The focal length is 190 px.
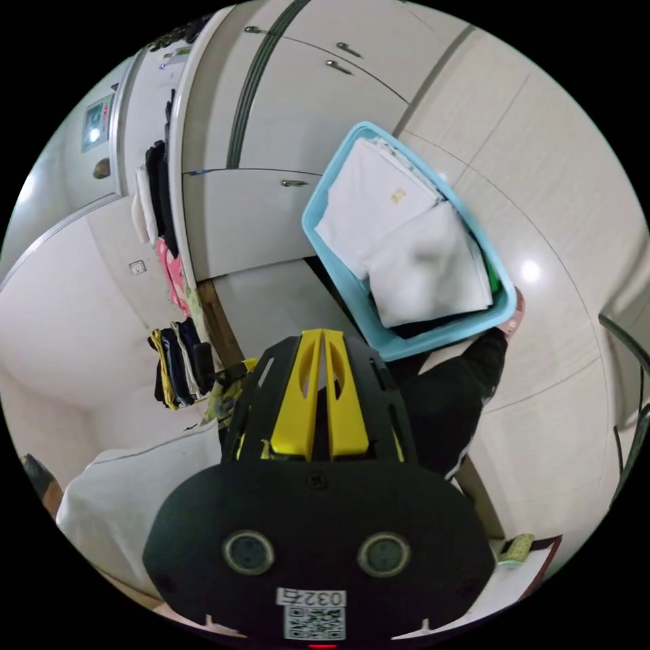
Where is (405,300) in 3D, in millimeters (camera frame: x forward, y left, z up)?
(392, -174, 67)

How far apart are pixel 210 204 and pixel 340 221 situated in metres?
0.320

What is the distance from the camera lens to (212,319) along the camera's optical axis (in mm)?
479

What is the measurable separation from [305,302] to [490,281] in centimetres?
54.0

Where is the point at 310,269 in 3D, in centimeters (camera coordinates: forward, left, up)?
(72.9, 6.3, 24.4)

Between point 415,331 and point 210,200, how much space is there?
0.588 m

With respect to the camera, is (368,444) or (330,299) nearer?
(368,444)

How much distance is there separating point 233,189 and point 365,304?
0.438 meters

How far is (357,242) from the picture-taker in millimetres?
433

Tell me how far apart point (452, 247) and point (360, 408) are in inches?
14.14

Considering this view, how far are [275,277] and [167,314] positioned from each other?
924 millimetres

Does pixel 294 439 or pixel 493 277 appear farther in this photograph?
pixel 493 277

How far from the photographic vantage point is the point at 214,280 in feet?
1.775

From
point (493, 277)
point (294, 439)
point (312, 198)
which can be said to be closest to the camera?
point (294, 439)

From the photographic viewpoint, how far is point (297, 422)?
0.213ft

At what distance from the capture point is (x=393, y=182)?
296 millimetres

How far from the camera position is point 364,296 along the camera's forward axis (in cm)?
49.5

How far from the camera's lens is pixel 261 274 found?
62.9 centimetres

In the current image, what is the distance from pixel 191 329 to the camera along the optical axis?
0.622 metres

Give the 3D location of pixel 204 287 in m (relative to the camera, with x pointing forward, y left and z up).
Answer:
(0.510, 0.375, 0.134)

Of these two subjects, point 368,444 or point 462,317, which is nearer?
point 368,444

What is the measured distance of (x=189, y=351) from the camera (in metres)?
0.615

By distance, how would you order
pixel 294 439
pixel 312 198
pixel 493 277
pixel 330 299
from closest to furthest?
pixel 294 439 → pixel 493 277 → pixel 312 198 → pixel 330 299
